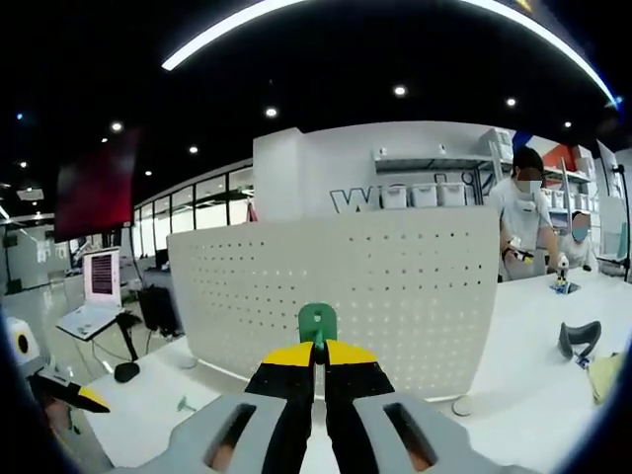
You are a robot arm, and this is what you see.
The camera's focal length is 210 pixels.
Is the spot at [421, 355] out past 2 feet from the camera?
no
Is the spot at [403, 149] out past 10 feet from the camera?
no
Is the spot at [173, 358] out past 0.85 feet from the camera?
yes
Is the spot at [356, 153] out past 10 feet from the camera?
no
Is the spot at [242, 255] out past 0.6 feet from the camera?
yes
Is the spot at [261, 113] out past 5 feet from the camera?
yes
